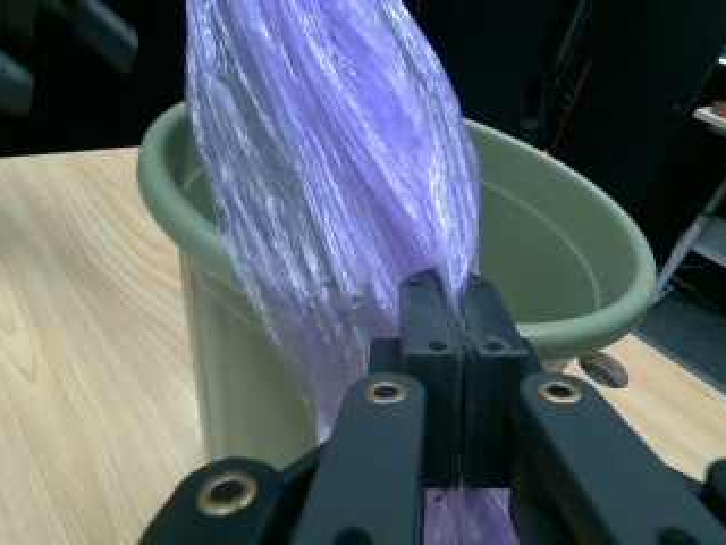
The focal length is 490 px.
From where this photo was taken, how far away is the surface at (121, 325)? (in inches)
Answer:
14.9 in
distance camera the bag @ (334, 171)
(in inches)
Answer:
5.2 in
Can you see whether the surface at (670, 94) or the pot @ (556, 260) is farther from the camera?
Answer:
the surface at (670, 94)
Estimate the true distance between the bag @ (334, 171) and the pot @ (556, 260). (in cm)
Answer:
17.7 cm
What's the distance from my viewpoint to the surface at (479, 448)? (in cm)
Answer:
8.0 cm
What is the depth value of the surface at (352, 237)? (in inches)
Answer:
5.0 in
